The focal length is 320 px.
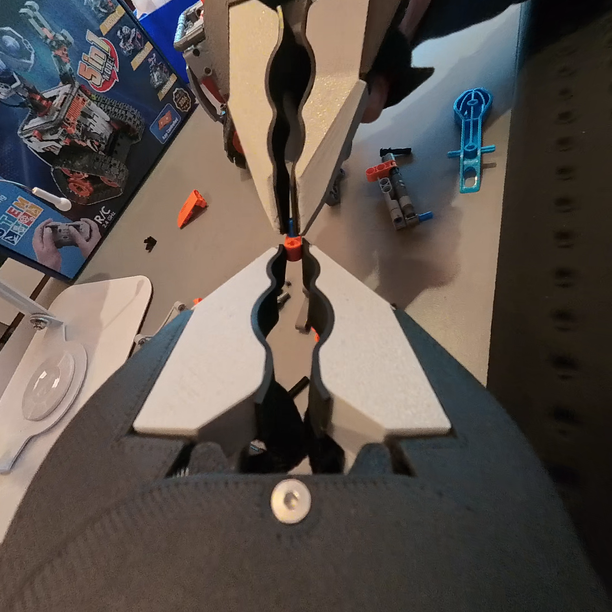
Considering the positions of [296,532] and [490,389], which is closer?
[296,532]

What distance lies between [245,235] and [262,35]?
172mm

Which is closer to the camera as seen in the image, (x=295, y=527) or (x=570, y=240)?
(x=295, y=527)

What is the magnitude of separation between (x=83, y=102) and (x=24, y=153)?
0.09 metres

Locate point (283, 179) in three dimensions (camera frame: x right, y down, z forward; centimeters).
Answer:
(-1.1, -5.7, 13.6)

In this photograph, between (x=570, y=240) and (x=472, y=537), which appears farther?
(x=570, y=240)

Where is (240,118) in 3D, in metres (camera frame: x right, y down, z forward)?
(-0.030, -0.085, 0.134)

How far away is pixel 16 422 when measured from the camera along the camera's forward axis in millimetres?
293

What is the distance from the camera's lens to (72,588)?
43mm

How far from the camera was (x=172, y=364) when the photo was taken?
0.08 m

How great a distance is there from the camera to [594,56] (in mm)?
195

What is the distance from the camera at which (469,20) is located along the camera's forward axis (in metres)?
0.19

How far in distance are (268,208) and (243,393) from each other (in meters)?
0.09

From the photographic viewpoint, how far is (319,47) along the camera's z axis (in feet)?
0.39

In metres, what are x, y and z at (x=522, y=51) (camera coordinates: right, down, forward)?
(0.159, -0.190, 0.228)

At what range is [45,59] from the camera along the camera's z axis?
30.0 centimetres

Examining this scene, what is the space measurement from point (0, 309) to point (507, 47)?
65.4 centimetres

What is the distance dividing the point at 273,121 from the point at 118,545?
140 millimetres

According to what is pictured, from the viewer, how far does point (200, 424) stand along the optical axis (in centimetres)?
6.5

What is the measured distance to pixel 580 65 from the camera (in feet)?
0.64

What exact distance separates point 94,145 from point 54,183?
0.07 metres
